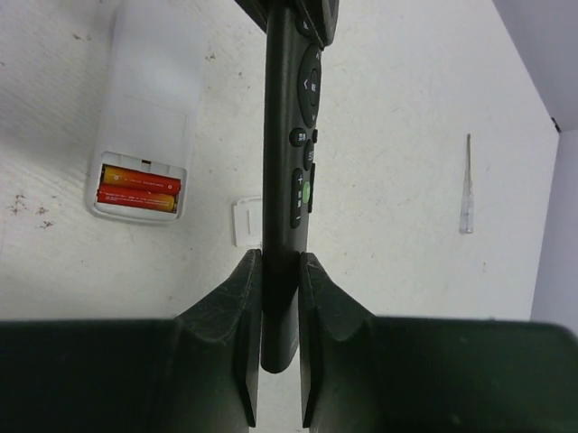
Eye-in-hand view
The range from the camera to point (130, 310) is 8 in.
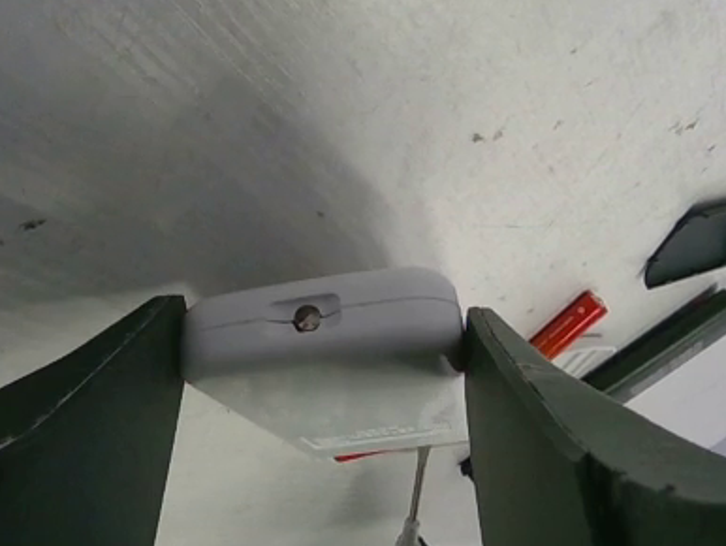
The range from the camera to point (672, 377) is 17 in.
